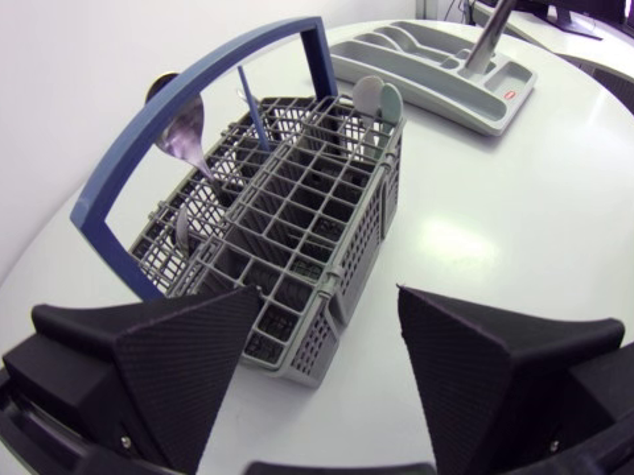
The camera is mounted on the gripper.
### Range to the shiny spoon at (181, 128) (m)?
It's roughly 0.164 metres from the lens.

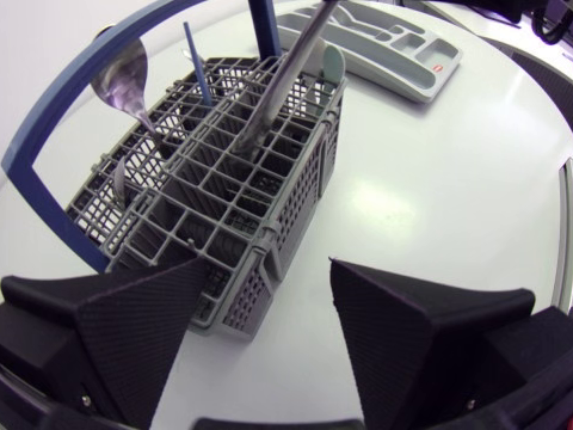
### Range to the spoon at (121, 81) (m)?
It's roughly 0.129 metres from the lens.

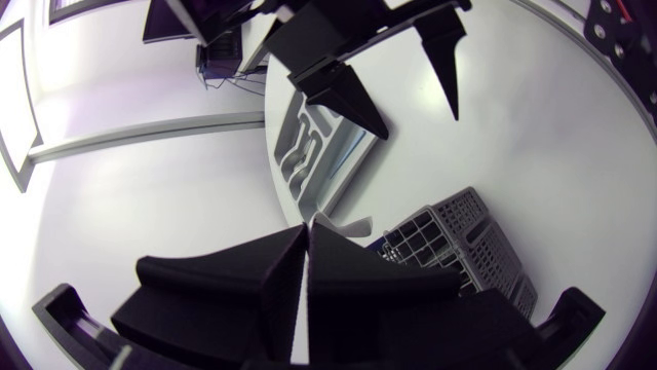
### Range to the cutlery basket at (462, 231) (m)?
It's roughly 0.207 metres from the lens.

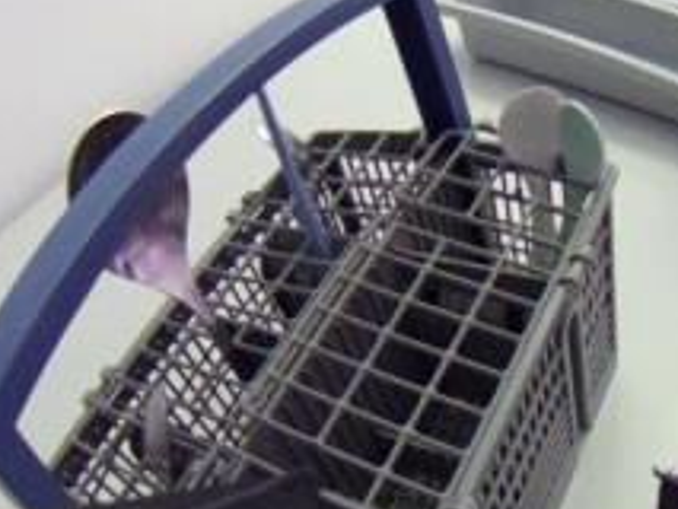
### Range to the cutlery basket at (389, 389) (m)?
It's roughly 0.224 metres from the lens.

